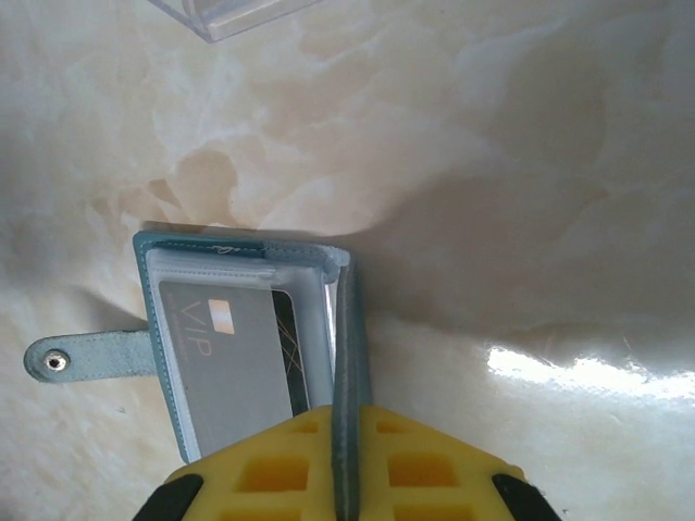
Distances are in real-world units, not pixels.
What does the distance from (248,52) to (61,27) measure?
0.080 m

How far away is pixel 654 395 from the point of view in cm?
9.5

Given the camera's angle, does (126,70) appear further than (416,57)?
Yes

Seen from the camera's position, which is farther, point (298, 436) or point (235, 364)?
point (235, 364)

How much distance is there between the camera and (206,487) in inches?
2.36

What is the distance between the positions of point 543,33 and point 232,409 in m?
0.136

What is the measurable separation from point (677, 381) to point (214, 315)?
12.1cm

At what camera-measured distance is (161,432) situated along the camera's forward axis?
0.194 metres

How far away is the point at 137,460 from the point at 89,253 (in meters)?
0.110

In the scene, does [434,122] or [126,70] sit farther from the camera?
[126,70]

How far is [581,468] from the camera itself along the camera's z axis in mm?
108

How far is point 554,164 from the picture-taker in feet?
0.298

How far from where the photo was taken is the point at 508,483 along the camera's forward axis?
0.197 ft

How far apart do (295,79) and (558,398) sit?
0.105 m

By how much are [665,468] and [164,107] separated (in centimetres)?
16.8

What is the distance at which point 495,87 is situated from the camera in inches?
3.61

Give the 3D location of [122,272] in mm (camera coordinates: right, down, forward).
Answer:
(-91, 5, 172)

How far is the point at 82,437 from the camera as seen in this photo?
23.4 cm

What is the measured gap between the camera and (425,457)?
0.070 meters

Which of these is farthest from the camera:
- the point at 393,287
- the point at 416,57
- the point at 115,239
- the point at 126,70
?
the point at 115,239

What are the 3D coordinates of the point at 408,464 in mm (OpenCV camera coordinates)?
(10, 34, 70)

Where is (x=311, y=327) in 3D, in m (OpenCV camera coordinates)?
(-0.010, 0.019, 0.119)

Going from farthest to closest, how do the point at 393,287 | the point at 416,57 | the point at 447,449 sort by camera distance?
1. the point at 393,287
2. the point at 416,57
3. the point at 447,449
